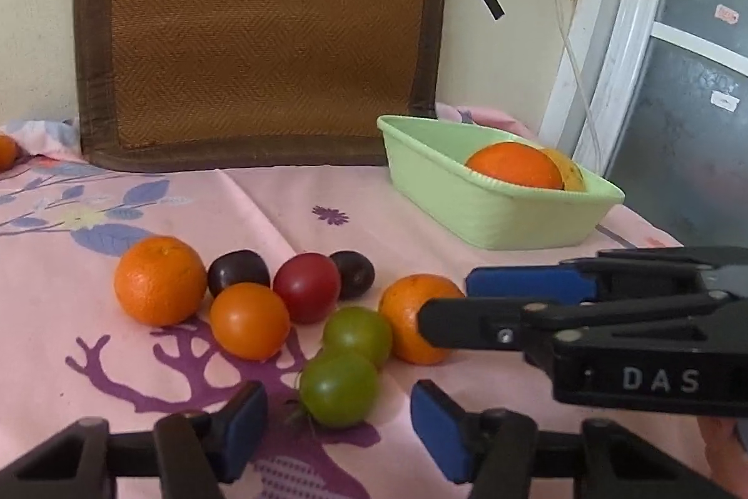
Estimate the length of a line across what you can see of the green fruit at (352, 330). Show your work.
Real size ~ 2.6 cm
Edge pixels: (328, 321), (392, 345)
Apparent size = sqrt((392 - 328)**2 + (345 - 321)**2) = 68 px
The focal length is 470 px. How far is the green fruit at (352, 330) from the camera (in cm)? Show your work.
Distance from the camera = focal length * real size / apparent size = 470 * 2.6 / 68 = 18.0 cm
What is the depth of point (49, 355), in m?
0.16
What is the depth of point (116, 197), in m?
0.28
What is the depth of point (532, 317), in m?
0.13
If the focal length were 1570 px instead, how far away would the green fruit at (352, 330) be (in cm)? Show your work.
Distance from the camera = focal length * real size / apparent size = 1570 * 2.6 / 68 = 60.0 cm
